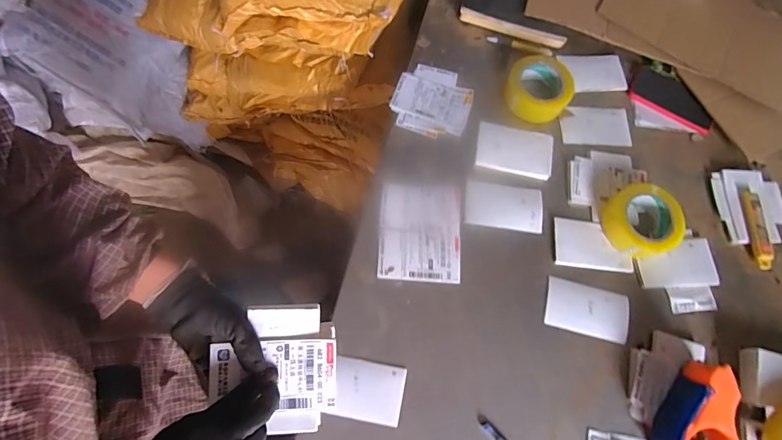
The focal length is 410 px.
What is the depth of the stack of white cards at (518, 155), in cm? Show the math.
Opposite edges: (476, 144), (552, 160)
True size ~ 13.5 cm
Size in the image = sqrt((552 - 476)**2 + (160 - 144)**2) = 78 px
Depth = focal length * true size / size in the image = 410 * 13.5 / 78 = 71.0 cm
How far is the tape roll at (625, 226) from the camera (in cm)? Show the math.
Opposite edges: (599, 220), (685, 220)
True size ~ 14.0 cm
Size in the image = 685 - 599 = 86 px
Depth = focal length * true size / size in the image = 410 * 14.0 / 86 = 66.7 cm
